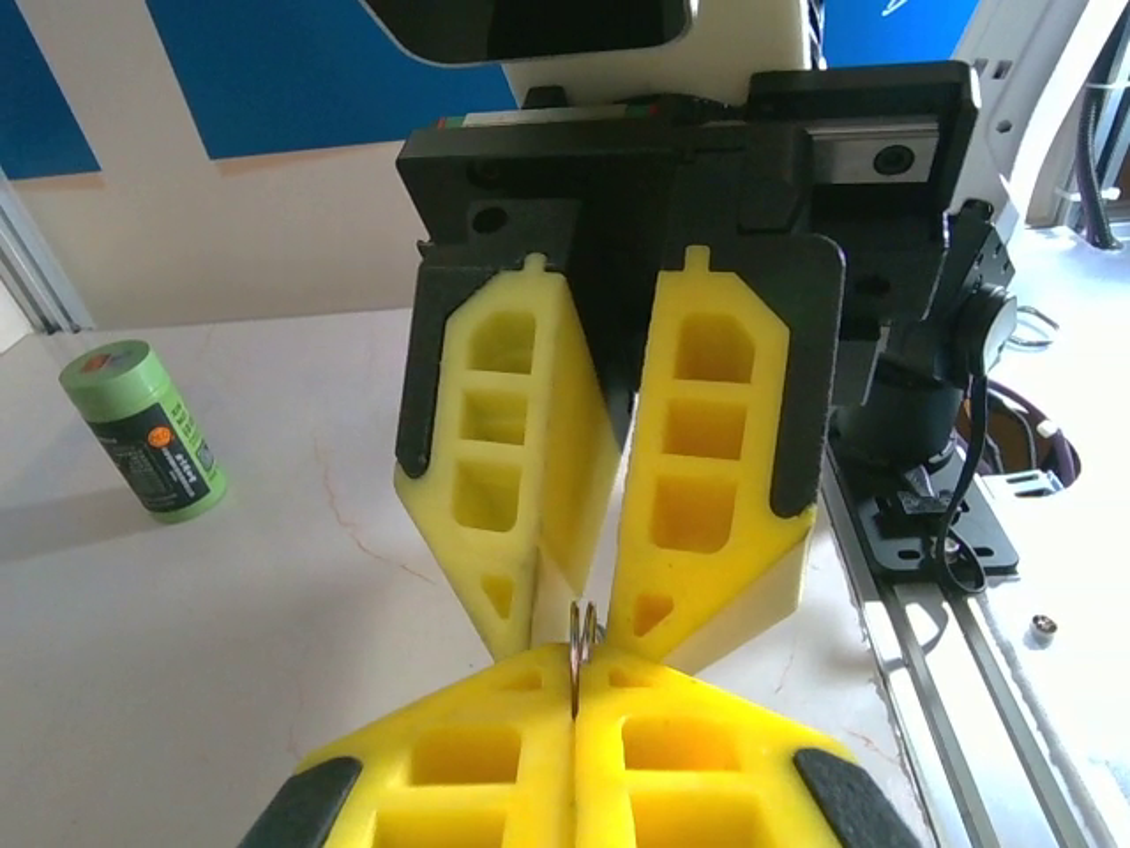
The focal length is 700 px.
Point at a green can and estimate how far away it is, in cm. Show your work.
Pixel: (143, 431)
Edges: (94, 348), (202, 512)
Apparent size = √((202 − 94)² + (512 − 348)²) = 196 px
True size ≈ 11.5 cm
Depth = focal length × true size ÷ apparent size = 700 × 11.5 ÷ 196 = 41.1 cm
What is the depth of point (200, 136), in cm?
64.0
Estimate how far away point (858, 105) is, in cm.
10.9
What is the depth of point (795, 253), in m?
0.097
